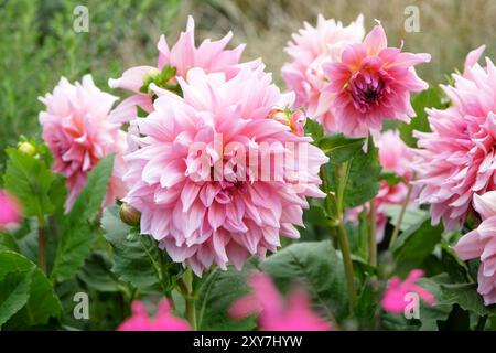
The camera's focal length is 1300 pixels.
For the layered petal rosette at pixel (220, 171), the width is 12.8 cm.
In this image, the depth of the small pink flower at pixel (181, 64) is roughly 95.2 cm.
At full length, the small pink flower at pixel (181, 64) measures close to 11.0 cm.
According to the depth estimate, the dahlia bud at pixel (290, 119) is 85.7 cm from the camera.
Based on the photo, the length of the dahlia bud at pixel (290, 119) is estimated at 2.4 cm.
